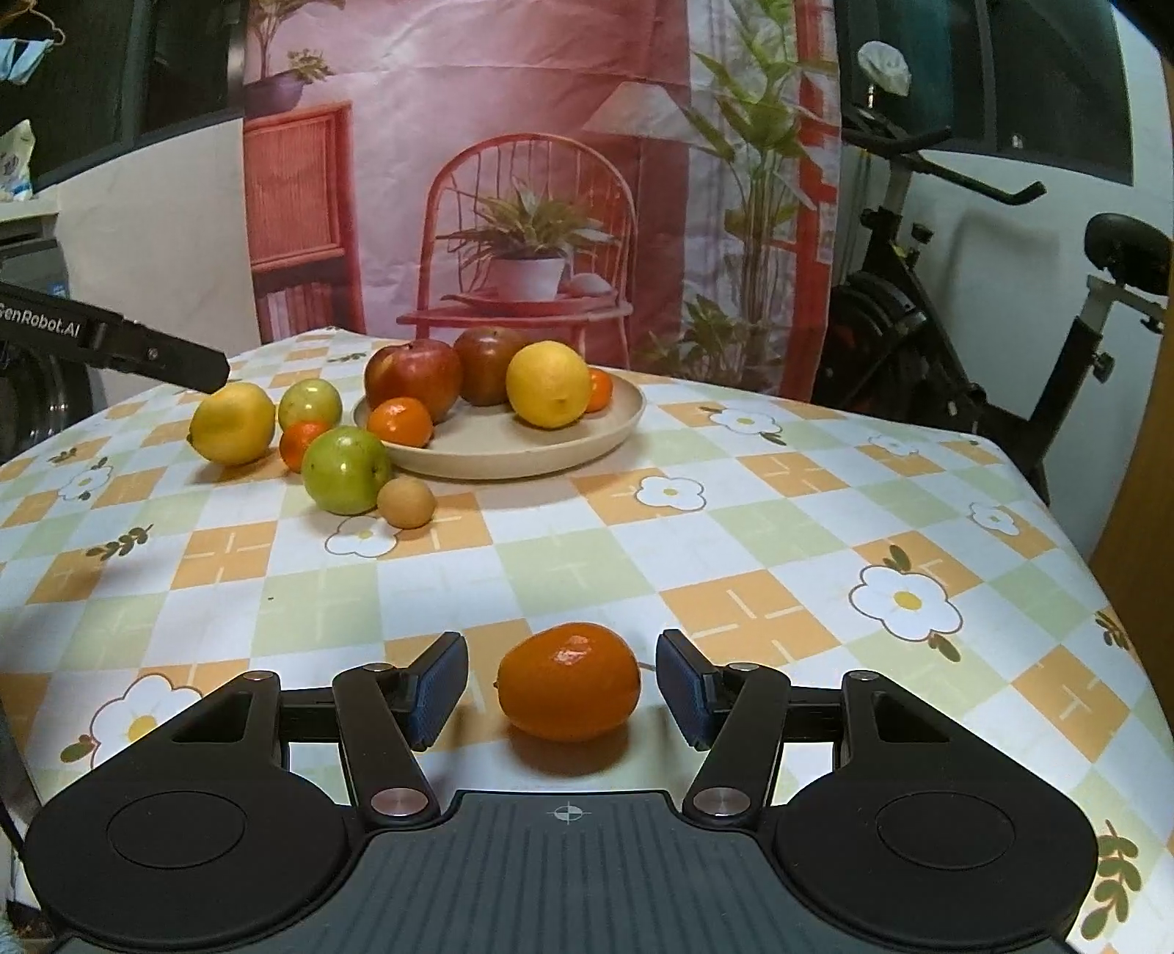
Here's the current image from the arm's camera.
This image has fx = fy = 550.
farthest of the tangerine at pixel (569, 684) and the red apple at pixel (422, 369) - the red apple
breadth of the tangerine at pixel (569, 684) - 3.7 cm
